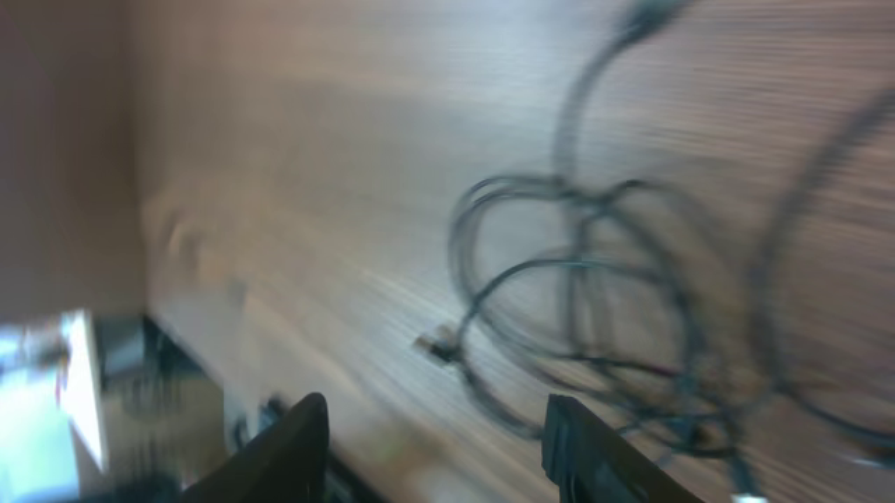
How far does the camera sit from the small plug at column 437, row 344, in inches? Somewhere near 13.4 inches.
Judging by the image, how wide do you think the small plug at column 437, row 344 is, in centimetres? Around 2.9 centimetres, I'd say.
